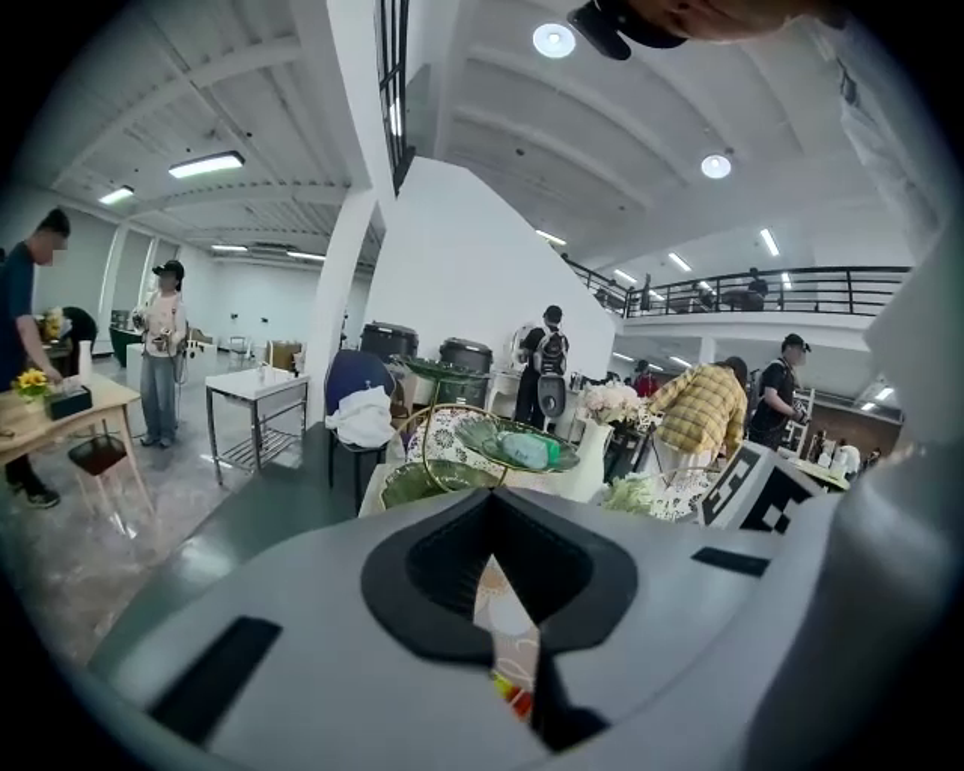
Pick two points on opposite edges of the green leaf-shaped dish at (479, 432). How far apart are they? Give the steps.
Real size ≈ 19.1 cm
Edge pixels: (457, 426), (575, 465)
Apparent size = sqrt((575 - 457)^2 + (465 - 426)^2) = 124 px
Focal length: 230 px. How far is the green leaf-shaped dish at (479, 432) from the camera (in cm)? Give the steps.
Depth = focal length * real size / apparent size = 230 * 19.1 / 124 = 35.4 cm
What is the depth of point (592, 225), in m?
5.04
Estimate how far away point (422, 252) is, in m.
2.66
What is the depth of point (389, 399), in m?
1.22
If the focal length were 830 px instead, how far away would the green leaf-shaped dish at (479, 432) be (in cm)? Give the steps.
Depth = focal length * real size / apparent size = 830 * 19.1 / 124 = 127.8 cm
